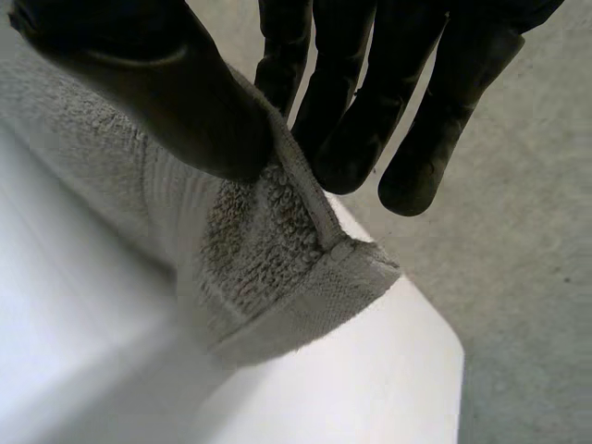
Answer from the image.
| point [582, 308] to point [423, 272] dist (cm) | 26 |
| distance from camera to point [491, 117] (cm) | 60 |
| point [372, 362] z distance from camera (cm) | 49 |
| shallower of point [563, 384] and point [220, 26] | point [563, 384] |
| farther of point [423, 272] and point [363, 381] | point [423, 272] |
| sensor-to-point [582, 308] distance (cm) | 60 |
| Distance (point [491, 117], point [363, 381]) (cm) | 46 |
